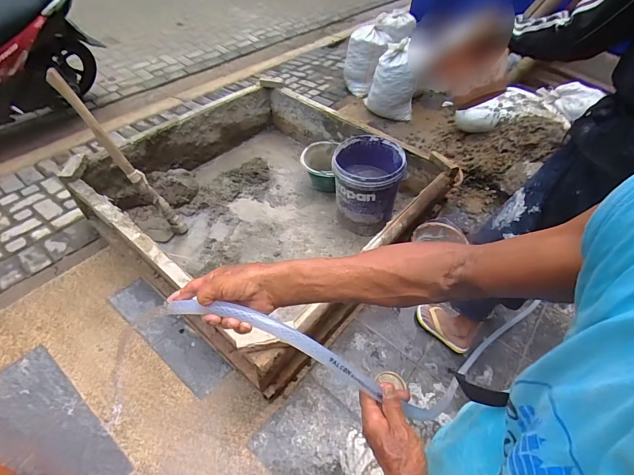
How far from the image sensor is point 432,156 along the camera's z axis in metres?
1.580

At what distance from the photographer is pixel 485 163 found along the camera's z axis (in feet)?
6.091

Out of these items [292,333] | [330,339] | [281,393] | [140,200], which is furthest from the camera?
[140,200]

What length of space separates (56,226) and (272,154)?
1.176 meters

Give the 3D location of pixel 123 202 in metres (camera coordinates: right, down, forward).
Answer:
(-0.924, -0.168, 1.654)

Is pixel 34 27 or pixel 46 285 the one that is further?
pixel 34 27

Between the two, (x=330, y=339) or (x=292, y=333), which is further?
(x=330, y=339)

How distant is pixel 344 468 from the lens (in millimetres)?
1062

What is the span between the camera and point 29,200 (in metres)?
1.812

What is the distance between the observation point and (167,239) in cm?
158.6

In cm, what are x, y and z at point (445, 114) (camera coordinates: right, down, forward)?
(87.9, -84.5, 236.7)

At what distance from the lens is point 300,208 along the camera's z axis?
1.780m

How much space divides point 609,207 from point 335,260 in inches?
10.81

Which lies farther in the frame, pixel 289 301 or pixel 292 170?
pixel 292 170

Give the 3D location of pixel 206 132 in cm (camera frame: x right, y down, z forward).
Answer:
(-59.7, -56.4, 186.8)

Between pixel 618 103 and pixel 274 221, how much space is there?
1.319m

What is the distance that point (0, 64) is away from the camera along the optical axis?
186.7 cm

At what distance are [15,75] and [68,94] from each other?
120.1 cm

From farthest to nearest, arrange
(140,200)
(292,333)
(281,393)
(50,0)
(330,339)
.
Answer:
(50,0) → (140,200) → (330,339) → (281,393) → (292,333)

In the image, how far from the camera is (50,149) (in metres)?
2.147

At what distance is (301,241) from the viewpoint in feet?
5.354

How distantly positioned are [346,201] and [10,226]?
5.257 ft

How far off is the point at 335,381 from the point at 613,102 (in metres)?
1.100
